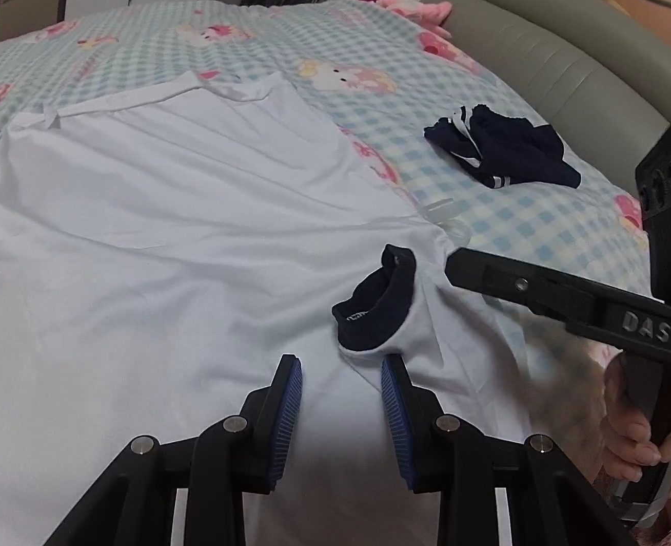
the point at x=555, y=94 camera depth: 508 mm.
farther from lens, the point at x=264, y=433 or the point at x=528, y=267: The point at x=528, y=267.
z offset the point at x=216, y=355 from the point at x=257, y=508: 31 mm.
